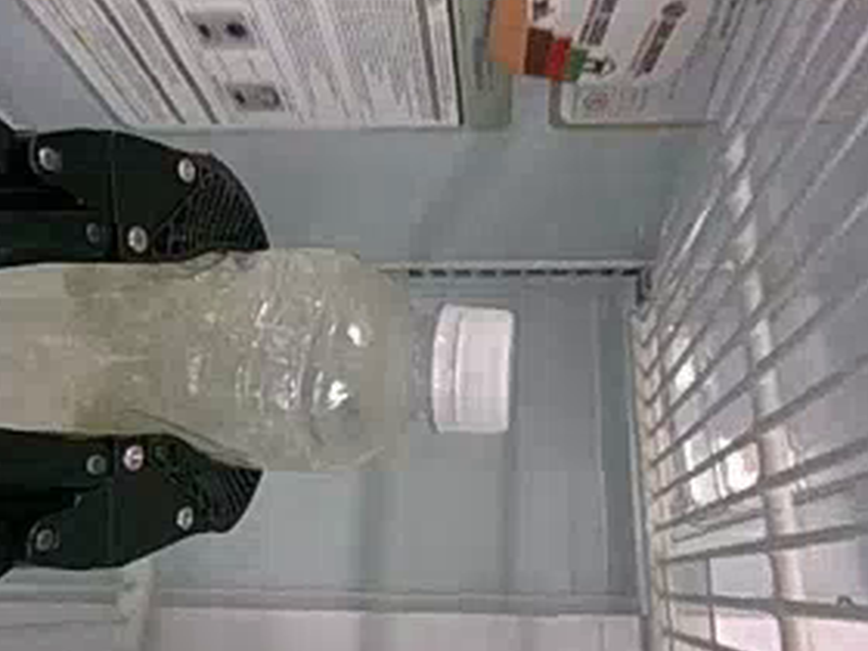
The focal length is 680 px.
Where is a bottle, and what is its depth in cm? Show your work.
Pixel: (265, 354)
Opposite edges: (217, 255), (217, 457)
Apparent size = 457 - 255 = 202 px
True size ≈ 4.5 cm
Depth = focal length * true size / apparent size = 680 * 4.5 / 202 = 15.1 cm
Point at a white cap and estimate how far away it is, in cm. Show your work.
Pixel: (472, 330)
Opposite edges: (472, 308), (472, 432)
Apparent size = 432 - 308 = 124 px
True size ≈ 2.9 cm
Depth = focal length * true size / apparent size = 680 * 2.9 / 124 = 15.9 cm
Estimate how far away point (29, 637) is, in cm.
28.1
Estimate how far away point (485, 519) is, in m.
0.385
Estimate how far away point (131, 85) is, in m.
0.257
